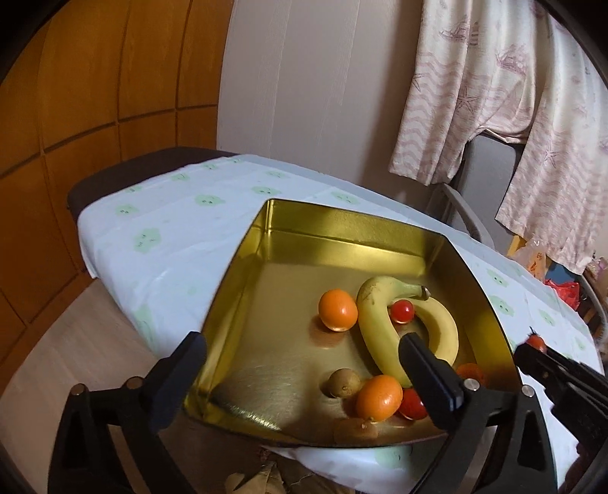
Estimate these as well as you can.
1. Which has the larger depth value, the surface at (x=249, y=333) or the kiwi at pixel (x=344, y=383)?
The surface at (x=249, y=333).
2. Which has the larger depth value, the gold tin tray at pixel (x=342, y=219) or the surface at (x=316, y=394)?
The gold tin tray at pixel (x=342, y=219).
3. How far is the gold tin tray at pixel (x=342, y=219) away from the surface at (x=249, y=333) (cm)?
About 20.0 cm.
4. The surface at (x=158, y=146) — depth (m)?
About 0.934 m.
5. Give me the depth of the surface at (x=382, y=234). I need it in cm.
About 32.6 cm.
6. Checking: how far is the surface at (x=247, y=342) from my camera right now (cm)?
About 19.4 cm.
